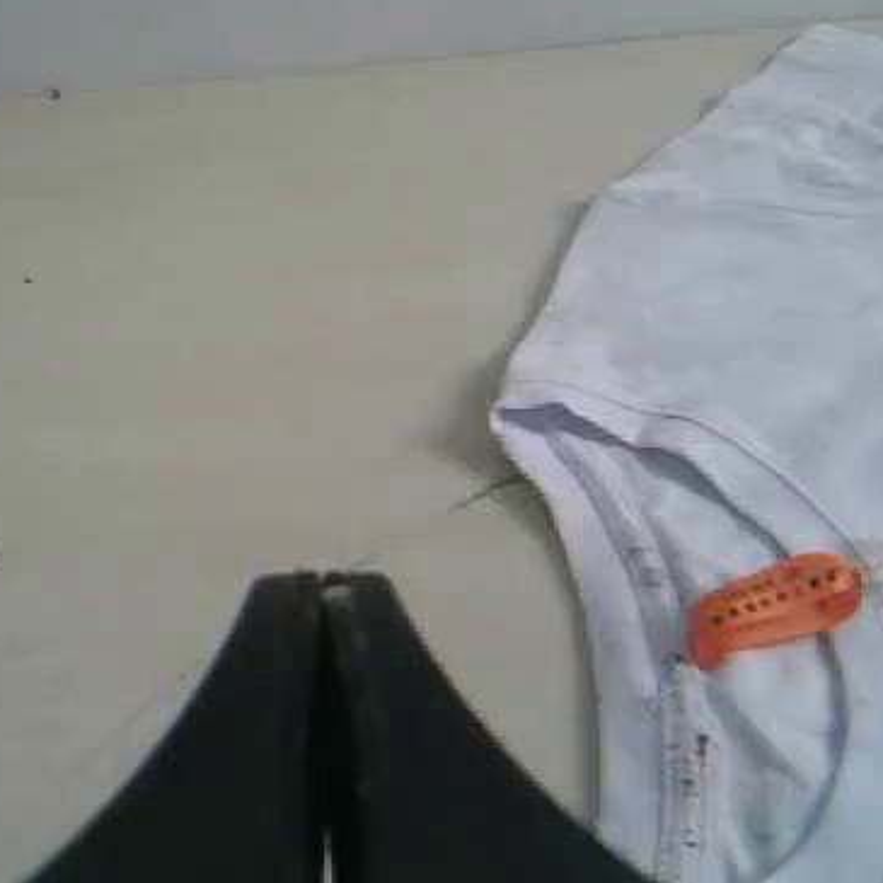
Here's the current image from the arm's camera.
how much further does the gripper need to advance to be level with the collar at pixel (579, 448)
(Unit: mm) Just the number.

256

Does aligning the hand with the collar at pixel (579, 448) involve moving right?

Yes.

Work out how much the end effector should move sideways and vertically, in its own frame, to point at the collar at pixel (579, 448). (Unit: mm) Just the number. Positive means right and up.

(88, -98)

